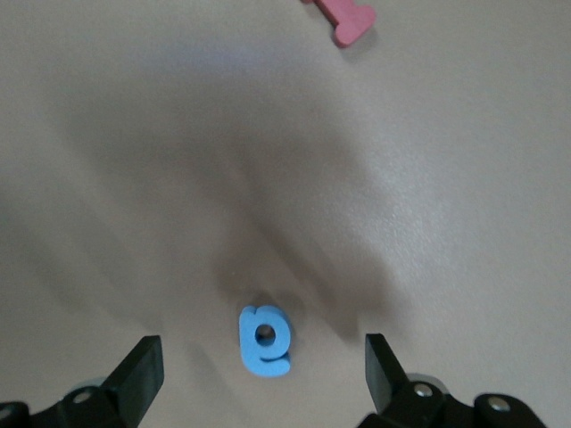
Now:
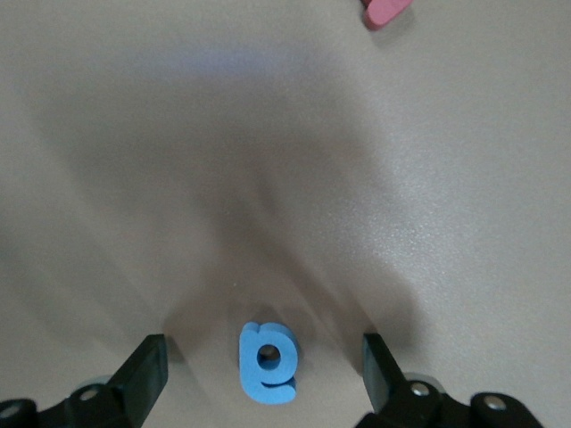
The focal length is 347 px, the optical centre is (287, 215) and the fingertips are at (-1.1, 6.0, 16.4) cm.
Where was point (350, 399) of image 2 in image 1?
[339, 370]
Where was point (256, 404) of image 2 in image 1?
[256, 377]
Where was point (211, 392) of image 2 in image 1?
[216, 368]
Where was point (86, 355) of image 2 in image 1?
[96, 329]
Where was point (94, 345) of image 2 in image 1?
[106, 319]
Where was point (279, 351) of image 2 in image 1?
[274, 330]
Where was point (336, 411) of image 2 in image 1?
[328, 382]
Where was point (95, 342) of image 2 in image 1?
[108, 317]
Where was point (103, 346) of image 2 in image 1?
[114, 322]
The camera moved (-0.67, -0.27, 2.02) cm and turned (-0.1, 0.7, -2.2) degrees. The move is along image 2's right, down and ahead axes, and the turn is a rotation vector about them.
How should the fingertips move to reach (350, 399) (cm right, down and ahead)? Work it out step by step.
Same point in image 1: (339, 370)
Lens distortion: small
Corrected for the turn = (339, 370) rotated by (0.1, -0.7, 2.2) degrees = (329, 371)
Disparity in y = 371 - 399 = -28 px
Pixels from centre = 371 - 215 = 156 px
Depth = (focal length * move down - pixels from centre * move ahead) / disparity = (347 * (-0.27) - 156 * 2.02) / (-28) = (-93.69 - 315.12) / (-28) = -408.81 / (-28) = 14.6 cm
Right of the camera = (x - centre x) * depth / focal length = (350 - 287) * 14.6 / 347 = 2.7 cm
Down from the camera = (y - centre y) * depth / focal length = (399 - 215) * 14.6 / 347 = 7.7 cm
From the fingertips = (right, down, depth) - fingertips = (2.7, 7.7, 14.6) - (-1.1, 6.0, 16.4) = (3.8, 1.7, -1.8) cm
Between the fingers? maybe
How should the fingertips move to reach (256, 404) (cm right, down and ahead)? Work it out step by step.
Same point in image 1: (256, 377)
Lens distortion: small
Corrected for the turn = (256, 377) rotated by (0.1, -0.7, 2.2) degrees = (246, 375)
Disparity in y = 375 - 404 = -29 px
Pixels from centre = 375 - 215 = 160 px
Depth = (focal length * move down - pixels from centre * move ahead) / disparity = (347 * (-0.27) - 160 * 2.02) / (-29) = (-93.69 - 323.2) / (-29) = -416.89 / (-29) = 14.4 cm
Right of the camera = (x - centre x) * depth / focal length = (256 - 287) * 14.4 / 347 = -1.3 cm
Down from the camera = (y - centre y) * depth / focal length = (404 - 215) * 14.4 / 347 = 7.8 cm
From the fingertips = (right, down, depth) - fingertips = (-1.3, 7.8, 14.4) - (-1.1, 6.0, 16.4) = (-0.2, 1.8, -2.0) cm
Between the fingers? maybe
